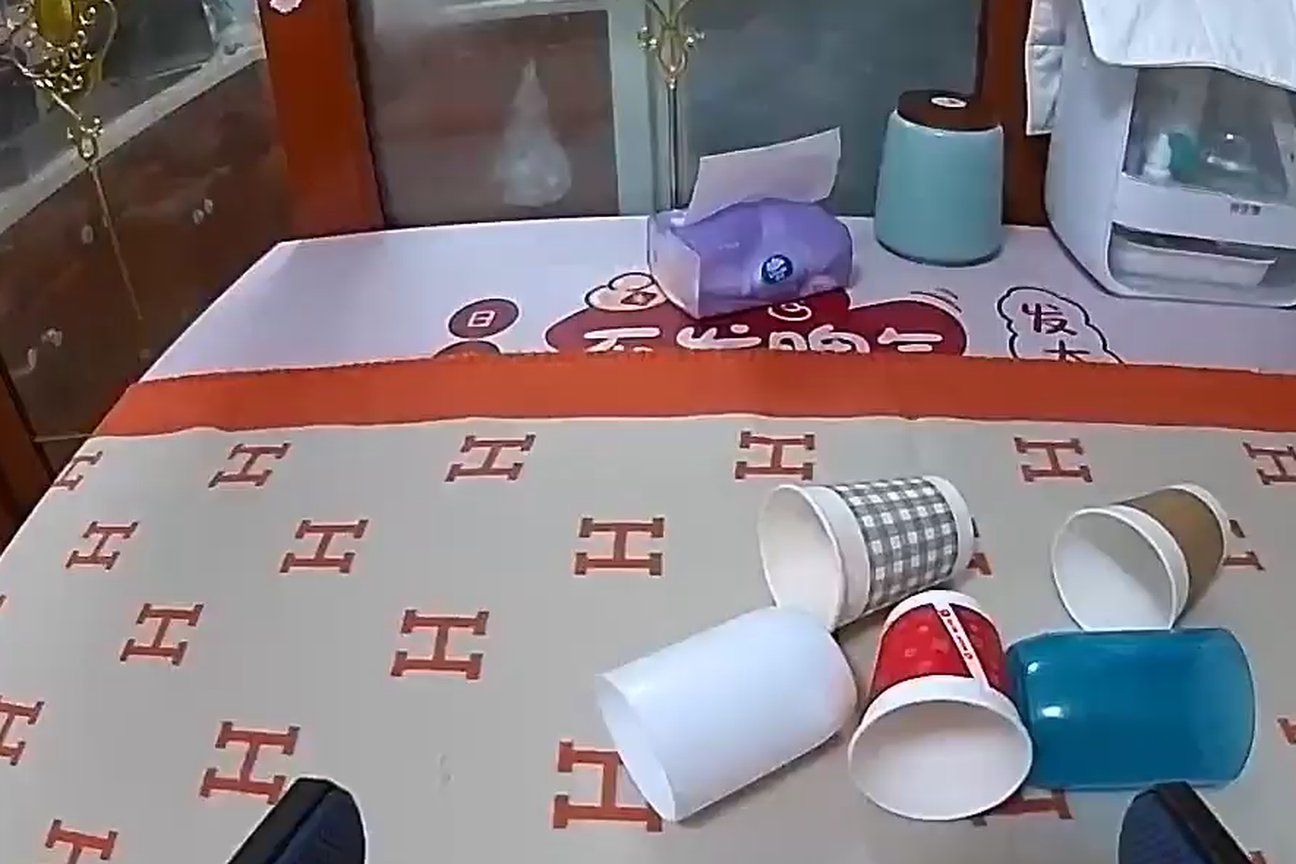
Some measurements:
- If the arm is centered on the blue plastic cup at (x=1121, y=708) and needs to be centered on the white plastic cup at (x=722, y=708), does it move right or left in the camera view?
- Left
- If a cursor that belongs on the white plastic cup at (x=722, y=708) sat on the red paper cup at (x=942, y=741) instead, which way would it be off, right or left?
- Right
